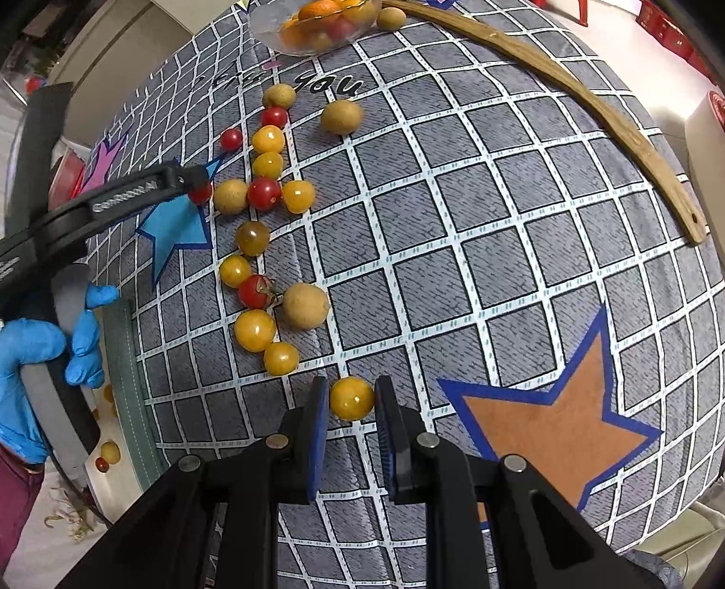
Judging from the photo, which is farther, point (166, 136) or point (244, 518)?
point (166, 136)

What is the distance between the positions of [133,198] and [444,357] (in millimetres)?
178

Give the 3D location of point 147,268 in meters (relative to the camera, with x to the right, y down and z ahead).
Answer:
(-0.202, -0.028, 0.219)

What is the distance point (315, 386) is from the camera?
0.106 metres

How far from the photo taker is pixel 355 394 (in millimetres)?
113

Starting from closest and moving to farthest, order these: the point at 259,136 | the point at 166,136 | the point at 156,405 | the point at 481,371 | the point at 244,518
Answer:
the point at 244,518 → the point at 481,371 → the point at 259,136 → the point at 156,405 → the point at 166,136

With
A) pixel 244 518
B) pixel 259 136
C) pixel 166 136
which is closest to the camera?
pixel 244 518

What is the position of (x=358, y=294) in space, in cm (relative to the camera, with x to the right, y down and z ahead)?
(-0.2, 0.0, 15.8)

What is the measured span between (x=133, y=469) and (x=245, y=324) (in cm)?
19.3

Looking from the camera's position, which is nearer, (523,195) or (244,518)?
(244,518)

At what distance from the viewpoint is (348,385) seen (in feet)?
0.383

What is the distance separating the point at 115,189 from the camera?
3.69 inches

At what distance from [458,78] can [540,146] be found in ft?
0.252

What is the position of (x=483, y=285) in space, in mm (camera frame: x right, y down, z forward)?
(62, -5, 141)

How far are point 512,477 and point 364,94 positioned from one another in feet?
0.752

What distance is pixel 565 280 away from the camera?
128 mm

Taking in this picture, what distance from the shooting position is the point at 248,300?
159 millimetres

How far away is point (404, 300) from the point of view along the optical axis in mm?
151

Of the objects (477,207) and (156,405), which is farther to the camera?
(156,405)

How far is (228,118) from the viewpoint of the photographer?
21.3cm

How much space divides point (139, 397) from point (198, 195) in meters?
0.193

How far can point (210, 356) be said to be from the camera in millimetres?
183
